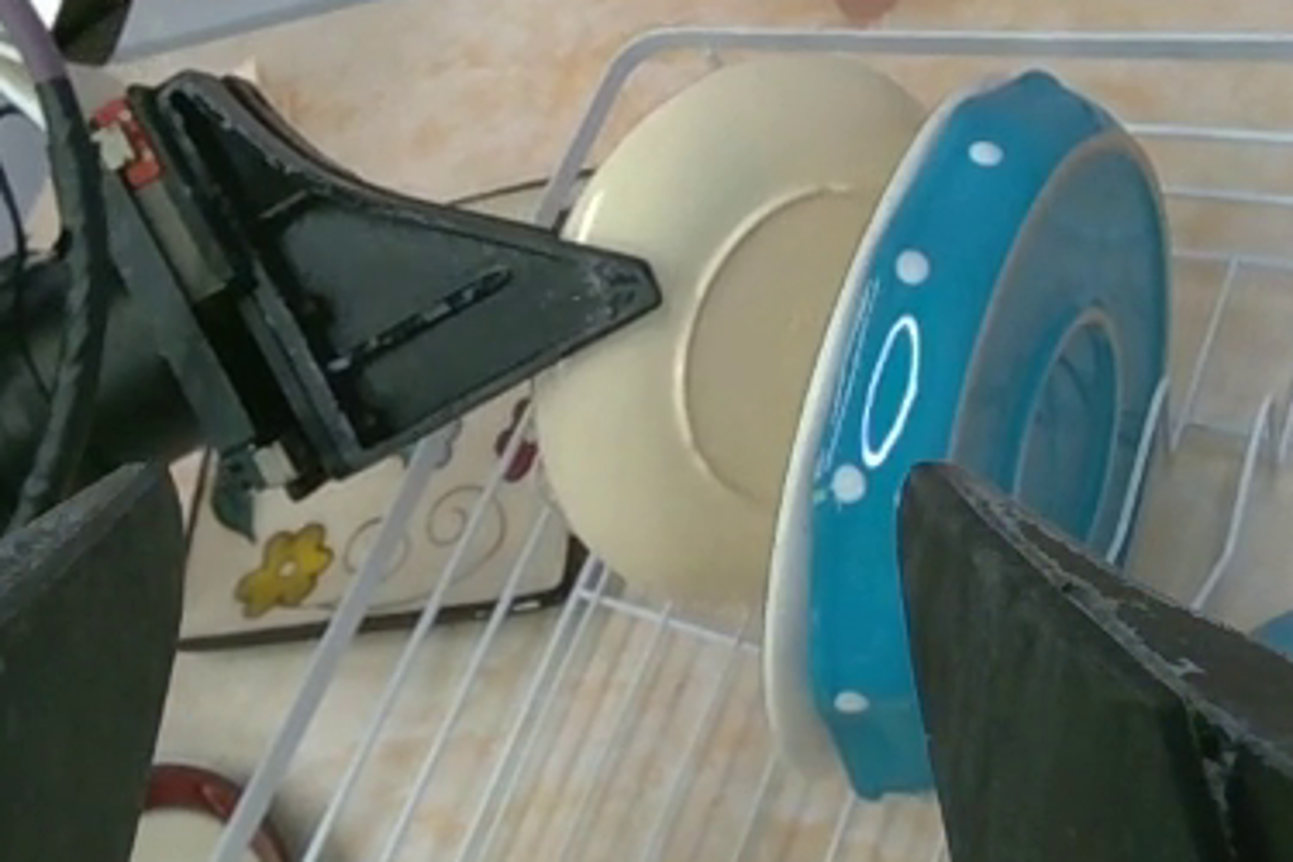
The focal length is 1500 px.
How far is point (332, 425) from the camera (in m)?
0.338
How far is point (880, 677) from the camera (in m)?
0.332
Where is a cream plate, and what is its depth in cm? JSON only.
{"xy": [736, 191], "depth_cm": 36.2}
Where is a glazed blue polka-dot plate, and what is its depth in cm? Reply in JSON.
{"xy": [991, 367], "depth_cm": 32.9}
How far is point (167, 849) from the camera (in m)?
0.601
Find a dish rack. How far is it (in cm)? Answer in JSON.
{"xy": [574, 815], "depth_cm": 53.0}
